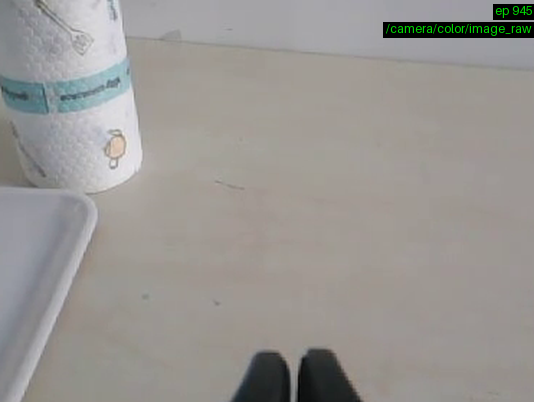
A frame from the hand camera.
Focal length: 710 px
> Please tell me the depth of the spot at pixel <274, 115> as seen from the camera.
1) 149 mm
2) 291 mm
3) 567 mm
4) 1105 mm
3
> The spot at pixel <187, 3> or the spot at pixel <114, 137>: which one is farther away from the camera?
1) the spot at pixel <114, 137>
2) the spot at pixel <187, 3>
2
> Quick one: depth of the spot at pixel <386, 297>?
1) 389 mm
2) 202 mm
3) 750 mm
1
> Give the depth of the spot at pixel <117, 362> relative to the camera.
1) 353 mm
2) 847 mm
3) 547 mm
1
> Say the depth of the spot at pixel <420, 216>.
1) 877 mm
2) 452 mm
2
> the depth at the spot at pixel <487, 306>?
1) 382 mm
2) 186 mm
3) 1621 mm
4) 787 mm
1
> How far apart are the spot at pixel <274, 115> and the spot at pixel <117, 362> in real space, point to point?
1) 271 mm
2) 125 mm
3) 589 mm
1
